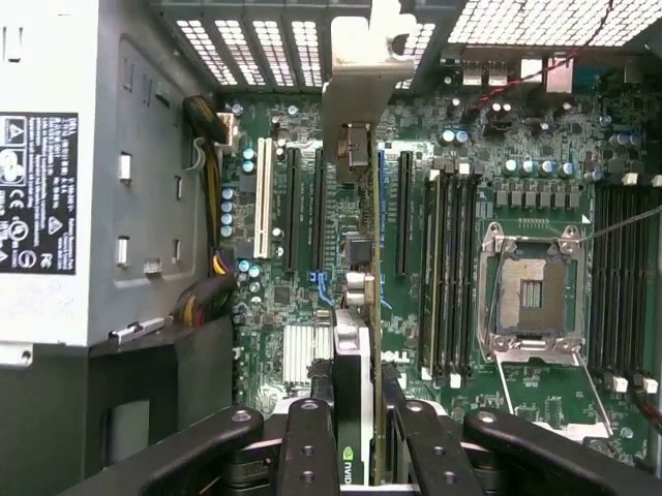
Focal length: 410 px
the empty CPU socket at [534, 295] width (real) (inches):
3.0
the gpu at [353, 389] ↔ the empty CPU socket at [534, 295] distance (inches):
8.7
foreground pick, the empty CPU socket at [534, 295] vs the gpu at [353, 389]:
gpu
